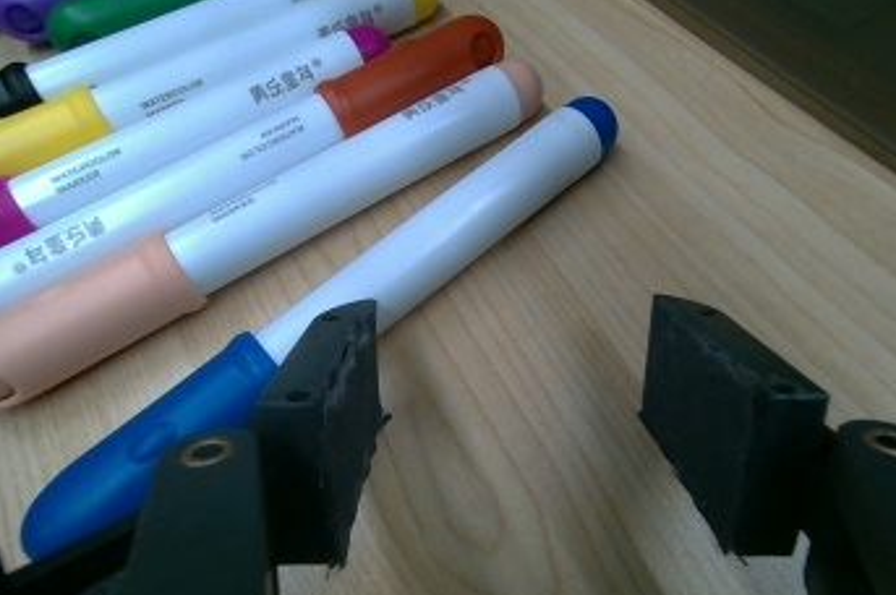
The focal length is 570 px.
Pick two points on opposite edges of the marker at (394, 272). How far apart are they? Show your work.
Physical size ≈ 13.3 cm
Opposite edges: (23, 542), (612, 114)
Apparent size = √((612 - 23)² + (542 - 114)²) = 728 px
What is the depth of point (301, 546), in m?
0.068
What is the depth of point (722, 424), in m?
0.070
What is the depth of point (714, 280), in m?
0.120
